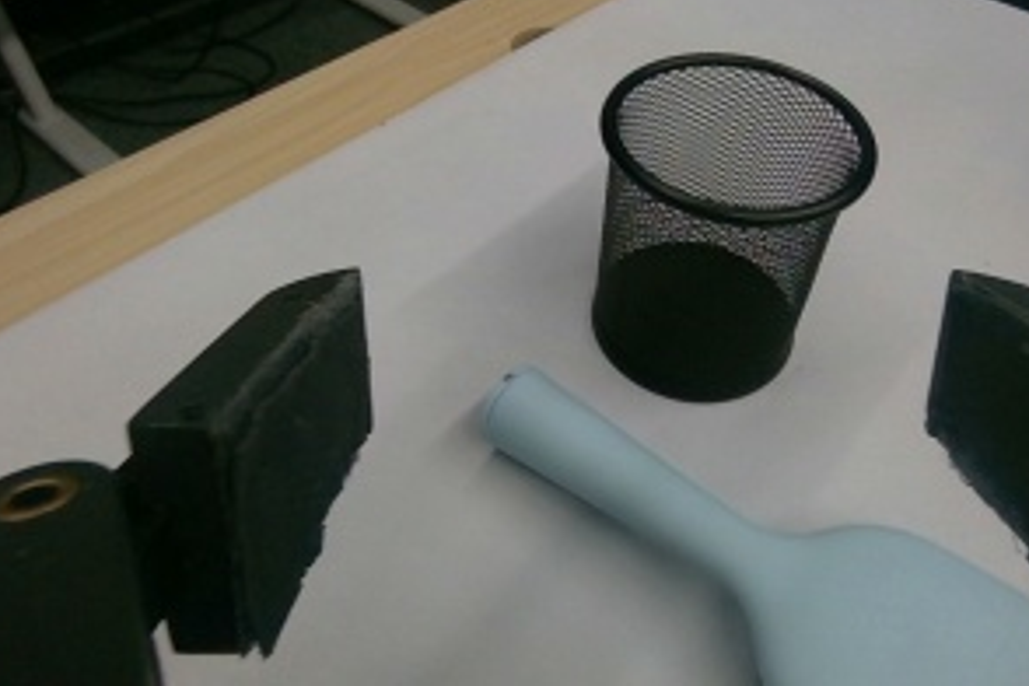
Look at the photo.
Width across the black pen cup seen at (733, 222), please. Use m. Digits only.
0.075
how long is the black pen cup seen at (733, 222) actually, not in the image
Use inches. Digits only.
5.1
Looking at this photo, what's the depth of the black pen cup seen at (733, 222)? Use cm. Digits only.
21.9
